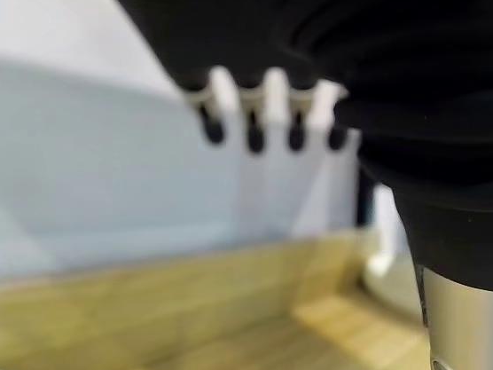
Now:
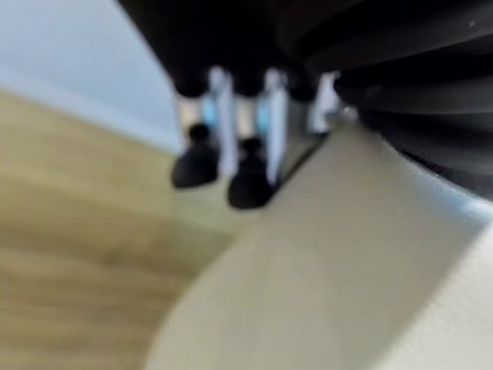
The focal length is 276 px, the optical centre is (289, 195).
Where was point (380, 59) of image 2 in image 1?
on the gripper
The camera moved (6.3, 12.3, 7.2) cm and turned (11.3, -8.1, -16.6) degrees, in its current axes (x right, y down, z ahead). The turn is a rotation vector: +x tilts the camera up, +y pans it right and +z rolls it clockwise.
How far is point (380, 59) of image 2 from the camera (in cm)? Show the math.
Match in image 1: it moves with the camera, so can't triangulate
Depth ≈ 5.7 cm
